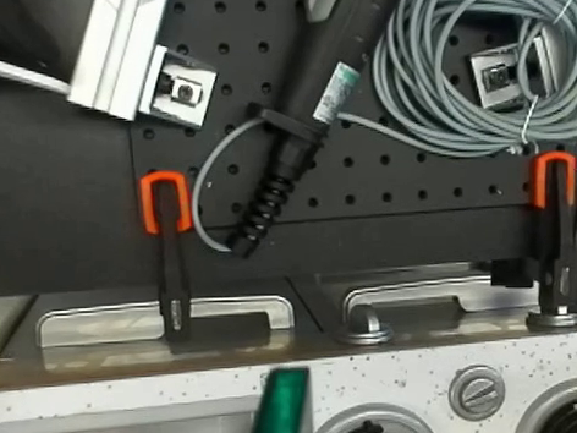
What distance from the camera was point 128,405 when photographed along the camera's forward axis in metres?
0.756

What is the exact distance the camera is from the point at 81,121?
589 millimetres

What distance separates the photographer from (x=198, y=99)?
578 millimetres

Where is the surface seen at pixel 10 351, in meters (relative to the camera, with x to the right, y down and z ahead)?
(-0.253, 0.126, 0.858)

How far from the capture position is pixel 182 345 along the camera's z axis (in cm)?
84.6

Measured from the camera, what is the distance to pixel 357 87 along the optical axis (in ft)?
1.933

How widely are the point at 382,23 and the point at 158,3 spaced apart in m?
0.133

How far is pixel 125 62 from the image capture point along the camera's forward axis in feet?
1.843

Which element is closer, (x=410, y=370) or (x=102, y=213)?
(x=102, y=213)

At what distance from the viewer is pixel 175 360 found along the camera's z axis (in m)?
0.804

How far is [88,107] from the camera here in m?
0.564

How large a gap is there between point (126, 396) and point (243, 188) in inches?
9.96

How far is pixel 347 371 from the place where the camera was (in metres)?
0.753

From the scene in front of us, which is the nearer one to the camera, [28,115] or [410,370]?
[28,115]

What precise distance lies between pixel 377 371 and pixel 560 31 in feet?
1.064

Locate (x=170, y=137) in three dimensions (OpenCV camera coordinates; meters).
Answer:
(-0.073, -0.049, 0.589)

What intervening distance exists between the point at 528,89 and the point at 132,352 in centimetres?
44.3

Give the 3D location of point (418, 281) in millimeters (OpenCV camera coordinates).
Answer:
(132, 66, 901)

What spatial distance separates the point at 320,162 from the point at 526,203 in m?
0.146

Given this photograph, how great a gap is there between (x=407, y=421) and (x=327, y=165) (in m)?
0.274
